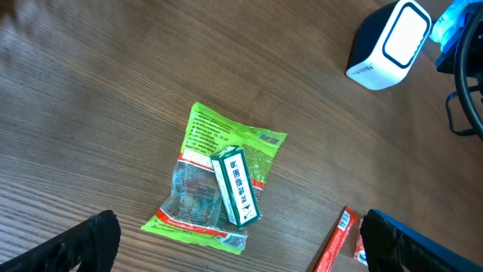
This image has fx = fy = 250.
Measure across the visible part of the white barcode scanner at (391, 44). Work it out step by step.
Real span ≈ 10.0 cm
Edge pixels: (360, 28), (414, 57)
Span in pixels = sqrt((414 - 360)^2 + (57 - 28)^2) = 61 px
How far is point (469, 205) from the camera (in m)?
0.61
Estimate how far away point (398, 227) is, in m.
0.08
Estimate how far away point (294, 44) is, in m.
0.38
